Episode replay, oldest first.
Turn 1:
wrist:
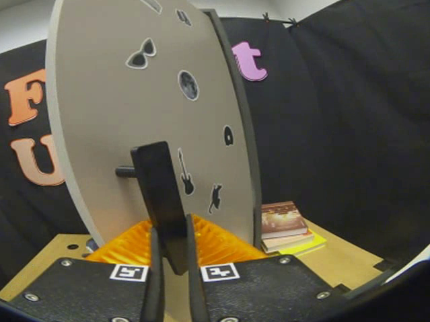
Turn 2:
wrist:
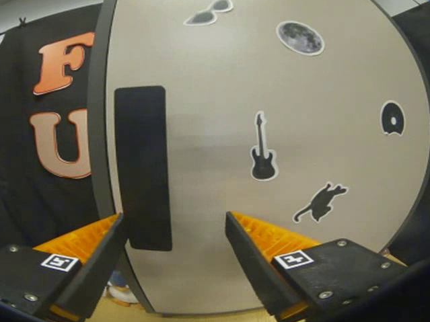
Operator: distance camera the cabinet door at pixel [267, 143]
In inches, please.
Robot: The cabinet door at pixel [267, 143] sits about 6.2 inches away.
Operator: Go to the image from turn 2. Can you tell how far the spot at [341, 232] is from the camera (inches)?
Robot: About 7.0 inches.
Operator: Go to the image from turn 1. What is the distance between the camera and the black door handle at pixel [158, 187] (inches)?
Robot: 5.0 inches or so.
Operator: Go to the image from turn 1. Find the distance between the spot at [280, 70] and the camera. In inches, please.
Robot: Estimated at 37.6 inches.
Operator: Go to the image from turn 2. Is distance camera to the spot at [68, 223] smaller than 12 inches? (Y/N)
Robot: N.
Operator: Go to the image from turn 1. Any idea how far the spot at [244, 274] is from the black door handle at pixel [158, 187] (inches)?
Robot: They're about 3.0 inches apart.
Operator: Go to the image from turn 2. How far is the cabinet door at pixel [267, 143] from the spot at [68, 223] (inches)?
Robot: Around 29.1 inches, point to point.
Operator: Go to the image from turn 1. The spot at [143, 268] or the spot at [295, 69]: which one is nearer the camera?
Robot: The closer one is the spot at [143, 268].
